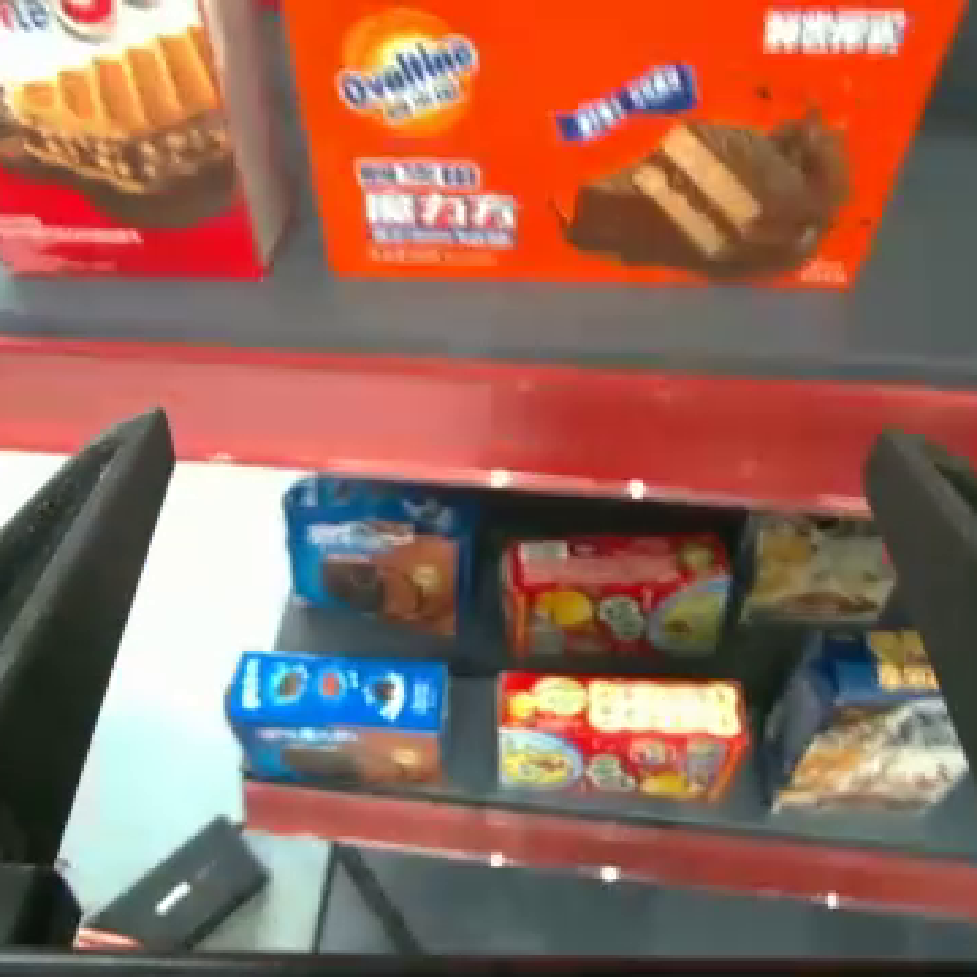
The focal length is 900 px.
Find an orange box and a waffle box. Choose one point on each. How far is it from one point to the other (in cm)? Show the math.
Orange box: at (584, 139), depth ≈ 24.9 cm
Waffle box: at (101, 118), depth ≈ 25.5 cm
Difference across the image ≈ 13.7 cm
Depth difference = 25.5 - 24.9 = 0.6 cm
Total distance = sqrt(difference across the image^2 + depth difference^2) = sqrt(13.7^2 + 0.6^2) = 13.7 cm
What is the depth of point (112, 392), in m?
0.292
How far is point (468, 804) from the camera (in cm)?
57.9
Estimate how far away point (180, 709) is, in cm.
120.3
